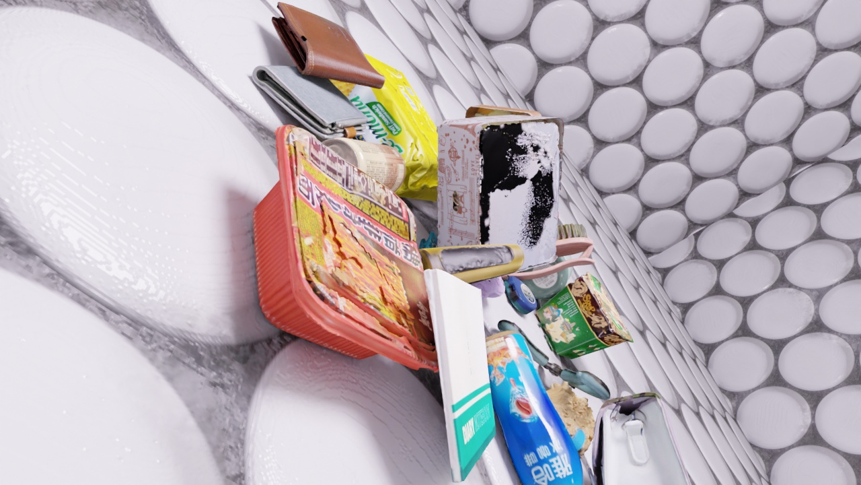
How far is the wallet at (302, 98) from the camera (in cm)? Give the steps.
Edge pixels: (270, 66), (354, 137)
Actual span: about 12.2 cm
Span in pixels = sqrt((354 - 270)^2 + (137 - 66)^2) = 110 px
Focal length: about 620 px
Distance from the camera = focal length * actual span / span in pixels = 620 * 12.2 / 110 = 68.8 cm
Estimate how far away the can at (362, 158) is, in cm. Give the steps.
Edge pixels: (327, 139), (400, 186)
Actual span: about 9.2 cm
Span in pixels = sqrt((400 - 327)^2 + (186 - 139)^2) = 87 px
Distance from the camera = focal length * actual span / span in pixels = 620 * 9.2 / 87 = 65.6 cm
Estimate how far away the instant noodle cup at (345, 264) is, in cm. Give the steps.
Edge pixels: (279, 128), (435, 371)
Actual span: about 22.6 cm
Span in pixels = sqrt((435 - 279)^2 + (371 - 128)^2) = 289 px
Distance from the camera = focal length * actual span / span in pixels = 620 * 22.6 / 289 = 48.5 cm
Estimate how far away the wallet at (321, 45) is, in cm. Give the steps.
Edge pixels: (278, 36), (383, 76)
Actual span: about 12.9 cm
Span in pixels = sqrt((383 - 278)^2 + (76 - 36)^2) = 112 px
Distance from the camera = focal length * actual span / span in pixels = 620 * 12.9 / 112 = 71.4 cm
